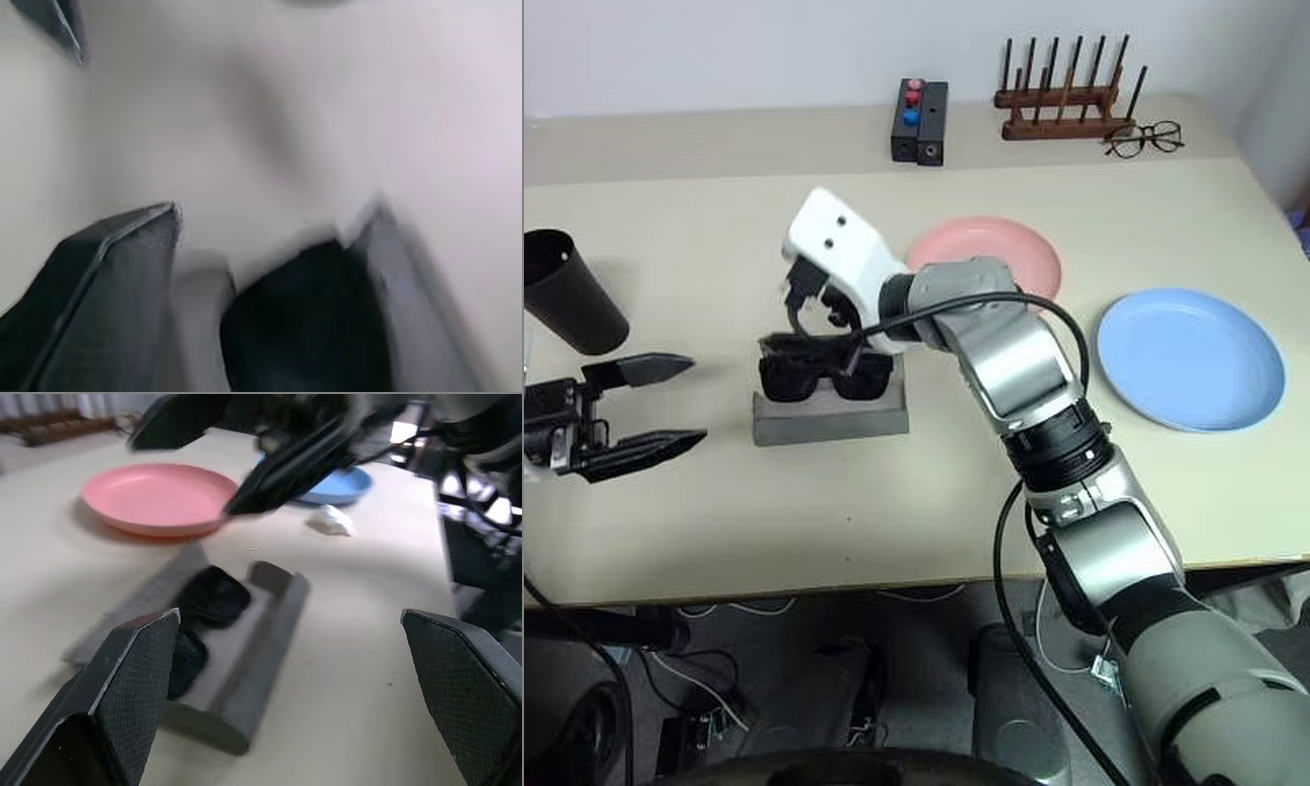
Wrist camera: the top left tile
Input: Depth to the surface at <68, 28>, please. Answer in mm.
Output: 151 mm
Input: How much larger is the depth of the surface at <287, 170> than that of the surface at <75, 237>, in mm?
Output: 185 mm
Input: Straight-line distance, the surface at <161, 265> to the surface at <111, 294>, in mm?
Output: 21 mm
